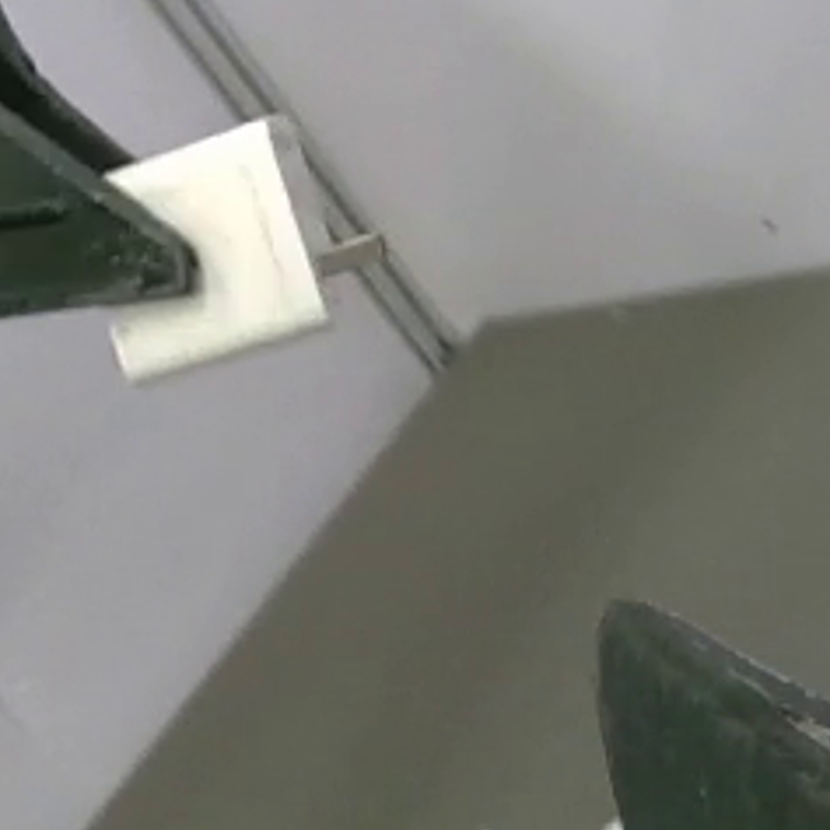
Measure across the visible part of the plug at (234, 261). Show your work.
True span ≈ 5.2 cm
Endpoints: (195, 143), (263, 346)
Span in pixels = √((263 - 195)² + (346 - 143)²) = 214 px
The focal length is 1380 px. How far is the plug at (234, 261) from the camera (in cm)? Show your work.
Distance from the camera = focal length · true span / span in pixels = 1380 · 5.2 / 214 = 33.5 cm
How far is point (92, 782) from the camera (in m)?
1.003
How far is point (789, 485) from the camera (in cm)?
72.6
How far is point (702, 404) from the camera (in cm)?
83.6
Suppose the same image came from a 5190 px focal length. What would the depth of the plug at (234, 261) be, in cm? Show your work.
Distance from the camera = focal length · true span / span in pixels = 5190 · 5.2 / 214 = 126.1 cm
